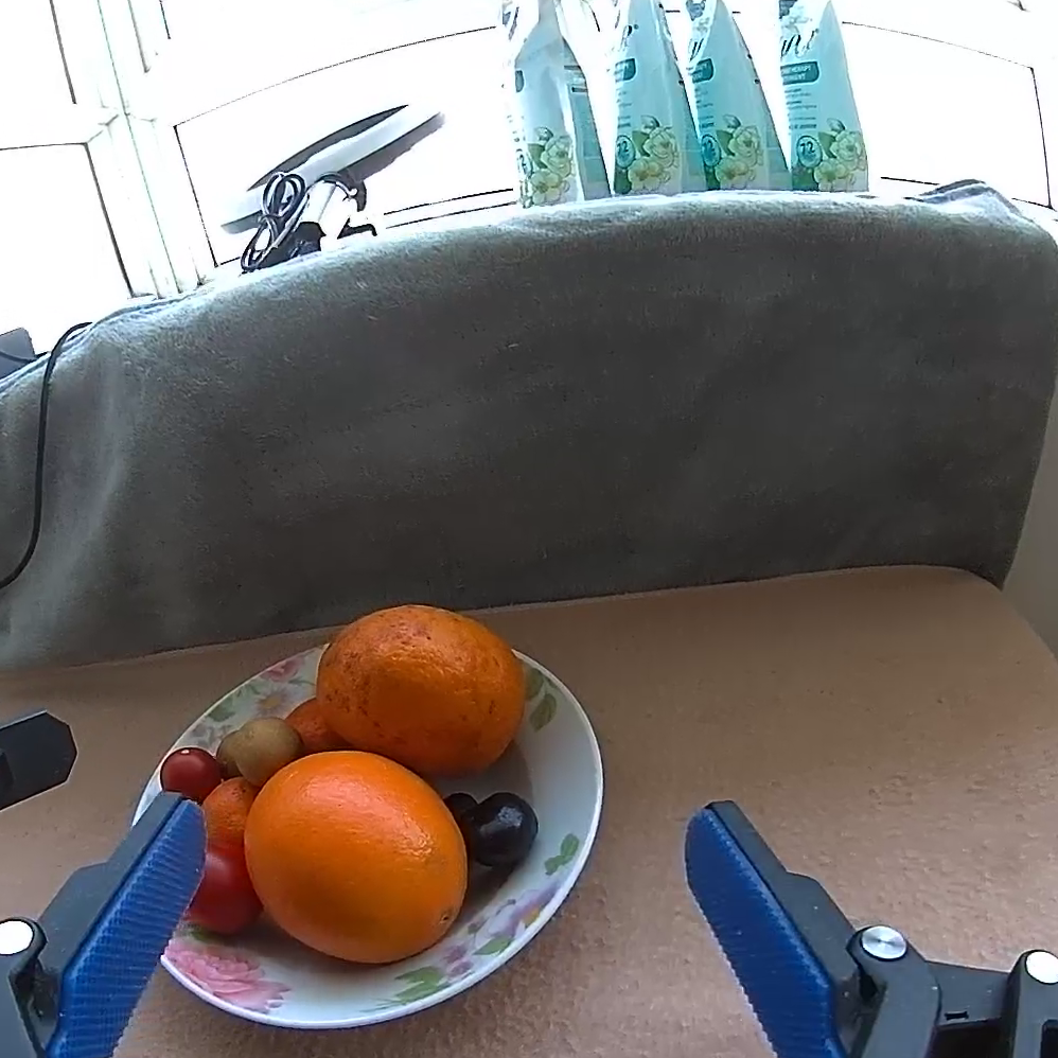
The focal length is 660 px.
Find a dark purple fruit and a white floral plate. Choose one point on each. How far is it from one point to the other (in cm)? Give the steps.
Dark purple fruit: at (498, 829), depth ≈ 19.6 cm
White floral plate: at (263, 977), depth ≈ 17.9 cm
Offset across the image ≈ 8.8 cm
Depth offset = 19.6 - 17.9 = 1.7 cm
Distance = √(offset across the image² + depth offset²) = √(8.8² + 1.7²) = 9.0 cm
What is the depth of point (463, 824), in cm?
20.1
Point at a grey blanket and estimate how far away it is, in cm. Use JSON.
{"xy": [692, 389], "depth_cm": 23.5}
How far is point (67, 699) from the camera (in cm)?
36.4
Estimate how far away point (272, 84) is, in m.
0.74
